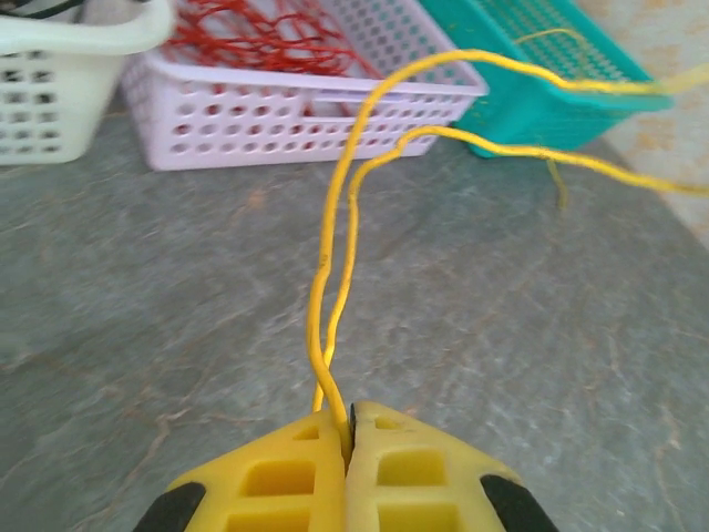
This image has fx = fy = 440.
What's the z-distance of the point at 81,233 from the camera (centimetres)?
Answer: Around 22.9 centimetres
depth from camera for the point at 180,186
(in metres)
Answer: Around 0.272 metres
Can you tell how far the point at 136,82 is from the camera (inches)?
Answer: Around 9.8 inches
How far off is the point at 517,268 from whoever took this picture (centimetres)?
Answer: Around 36.7 centimetres
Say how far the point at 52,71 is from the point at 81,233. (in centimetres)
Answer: Around 8.4 centimetres
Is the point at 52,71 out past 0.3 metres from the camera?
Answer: No
